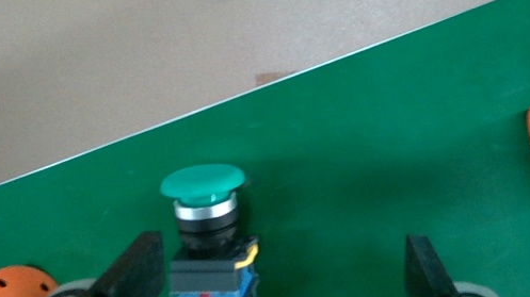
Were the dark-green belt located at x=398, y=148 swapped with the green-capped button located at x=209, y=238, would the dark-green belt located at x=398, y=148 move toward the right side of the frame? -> no
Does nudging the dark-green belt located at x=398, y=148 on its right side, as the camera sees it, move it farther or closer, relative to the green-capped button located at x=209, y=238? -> closer
